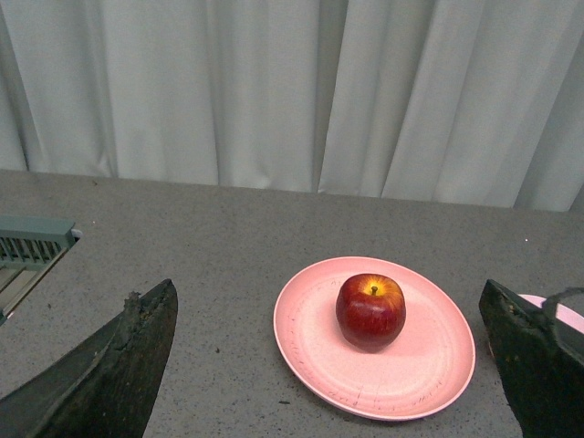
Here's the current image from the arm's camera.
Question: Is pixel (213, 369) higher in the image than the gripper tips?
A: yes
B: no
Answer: B

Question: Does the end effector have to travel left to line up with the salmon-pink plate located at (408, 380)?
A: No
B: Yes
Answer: A

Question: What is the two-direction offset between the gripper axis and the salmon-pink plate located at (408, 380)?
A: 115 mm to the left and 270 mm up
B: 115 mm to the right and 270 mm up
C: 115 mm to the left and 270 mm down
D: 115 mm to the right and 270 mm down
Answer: D

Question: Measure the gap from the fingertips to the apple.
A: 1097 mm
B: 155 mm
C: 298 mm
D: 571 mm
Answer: C

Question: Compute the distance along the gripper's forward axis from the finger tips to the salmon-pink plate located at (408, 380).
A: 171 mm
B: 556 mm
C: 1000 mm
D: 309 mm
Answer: A

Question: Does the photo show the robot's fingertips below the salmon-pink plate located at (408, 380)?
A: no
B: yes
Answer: A

